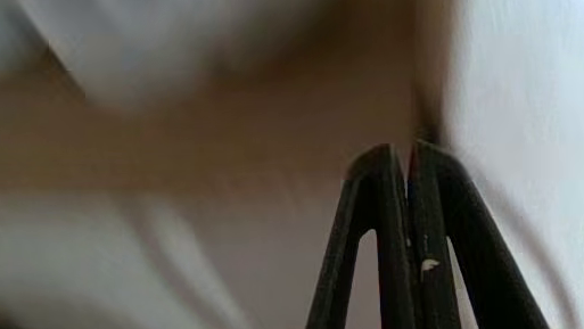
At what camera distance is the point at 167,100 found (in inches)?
11.10

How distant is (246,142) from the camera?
0.959 feet

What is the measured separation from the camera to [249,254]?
0.330 metres

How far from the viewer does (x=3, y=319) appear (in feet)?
1.266

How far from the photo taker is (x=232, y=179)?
301 millimetres

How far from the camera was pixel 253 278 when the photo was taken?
348mm

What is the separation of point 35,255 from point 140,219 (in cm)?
7.1

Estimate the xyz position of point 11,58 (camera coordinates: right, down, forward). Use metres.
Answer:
(-0.104, -0.039, 0.285)

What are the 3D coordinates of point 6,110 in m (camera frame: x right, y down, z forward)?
(-0.112, -0.021, 0.299)

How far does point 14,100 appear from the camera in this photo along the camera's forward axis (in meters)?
0.296

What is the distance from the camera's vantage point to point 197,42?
0.262m

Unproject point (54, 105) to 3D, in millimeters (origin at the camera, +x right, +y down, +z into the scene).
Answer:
(-91, -23, 292)

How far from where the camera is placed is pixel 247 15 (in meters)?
0.254
